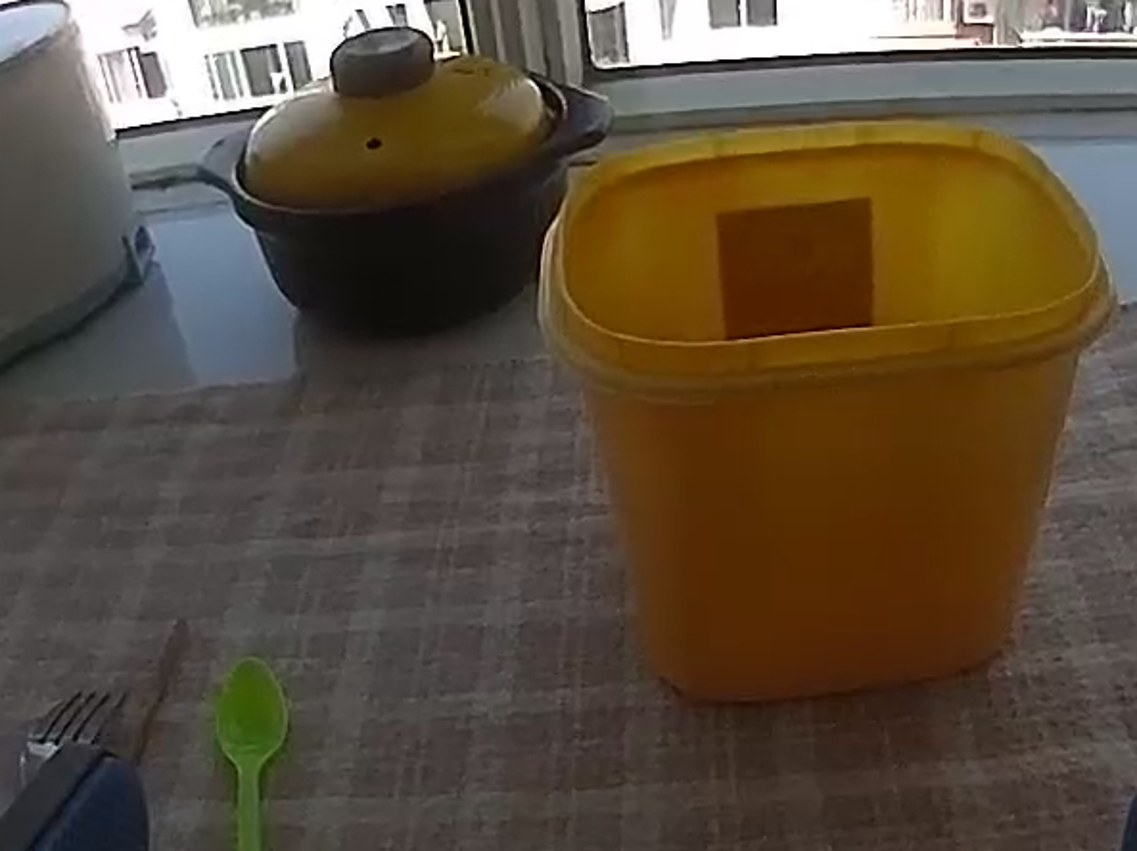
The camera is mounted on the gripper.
estimated 3D distance, the yellow lid @ x=407, y=121 to the green spoon @ x=248, y=719: 27.0 cm
width of the yellow container in scene: 12.1 cm
the yellow lid @ x=407, y=121 size along longest axis: 14.0 cm
the yellow container length estimate: 17.1 cm
greater camera distance (the yellow lid @ x=407, y=121, the green spoon): the yellow lid
the yellow container observed depth: 37.2 cm
